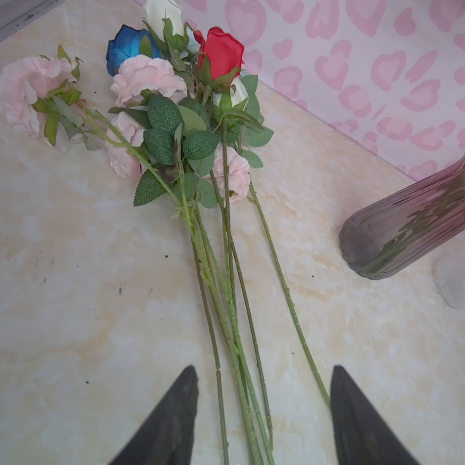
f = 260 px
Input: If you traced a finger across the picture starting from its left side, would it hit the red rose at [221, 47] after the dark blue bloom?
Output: Yes
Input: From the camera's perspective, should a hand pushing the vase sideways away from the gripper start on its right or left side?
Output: Left
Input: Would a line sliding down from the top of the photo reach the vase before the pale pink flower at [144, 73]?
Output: No
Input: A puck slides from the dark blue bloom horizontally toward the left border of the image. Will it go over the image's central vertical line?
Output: No
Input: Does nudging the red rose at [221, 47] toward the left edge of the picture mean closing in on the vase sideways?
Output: No
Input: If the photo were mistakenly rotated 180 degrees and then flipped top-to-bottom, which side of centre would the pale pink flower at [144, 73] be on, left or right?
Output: Right
